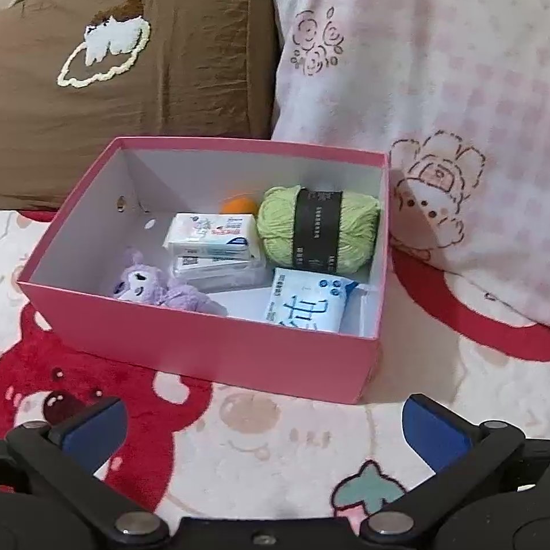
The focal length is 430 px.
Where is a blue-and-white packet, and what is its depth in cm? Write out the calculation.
Location: (308, 307)
Edge pixels: (270, 294), (345, 307)
Size in the image = √((345 - 270)² + (307 - 294)²) = 76 px
Actual size ≈ 6.6 cm
Depth = focal length · actual size / size in the image = 430 · 6.6 / 76 = 37.3 cm
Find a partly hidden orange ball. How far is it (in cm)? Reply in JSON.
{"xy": [239, 205], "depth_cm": 43.4}
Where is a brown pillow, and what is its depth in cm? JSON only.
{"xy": [104, 95], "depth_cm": 42.4}
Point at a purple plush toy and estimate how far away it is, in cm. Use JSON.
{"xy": [161, 290], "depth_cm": 37.7}
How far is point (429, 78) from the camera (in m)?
0.322
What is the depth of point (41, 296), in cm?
30.4
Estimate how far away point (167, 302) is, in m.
0.369
